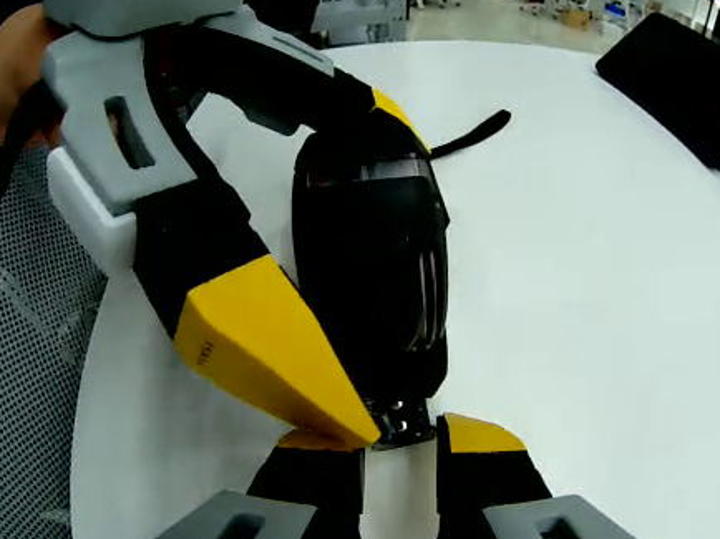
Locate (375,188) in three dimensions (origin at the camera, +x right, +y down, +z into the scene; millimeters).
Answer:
(4, -21, 90)

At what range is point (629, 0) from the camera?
2.186 meters

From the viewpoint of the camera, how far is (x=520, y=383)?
137mm

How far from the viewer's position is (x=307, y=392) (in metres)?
0.072

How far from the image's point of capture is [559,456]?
114 mm

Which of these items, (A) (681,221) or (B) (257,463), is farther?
(A) (681,221)

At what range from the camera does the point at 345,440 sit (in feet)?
0.284

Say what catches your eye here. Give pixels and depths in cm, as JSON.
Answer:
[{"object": "tape measure", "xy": [372, 262], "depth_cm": 8.9}]

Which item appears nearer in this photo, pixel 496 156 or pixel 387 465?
pixel 387 465

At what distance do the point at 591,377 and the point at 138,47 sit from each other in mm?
216

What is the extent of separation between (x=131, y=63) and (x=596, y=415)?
214 mm

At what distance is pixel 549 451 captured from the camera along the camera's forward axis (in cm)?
11.7

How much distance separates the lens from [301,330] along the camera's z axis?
2.86 inches

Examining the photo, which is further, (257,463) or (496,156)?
(496,156)

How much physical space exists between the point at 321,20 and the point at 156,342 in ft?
3.375

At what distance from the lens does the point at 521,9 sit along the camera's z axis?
2.784 metres

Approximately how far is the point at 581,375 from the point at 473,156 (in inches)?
6.41

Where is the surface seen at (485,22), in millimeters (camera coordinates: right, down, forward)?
(1085, -2252, 2468)
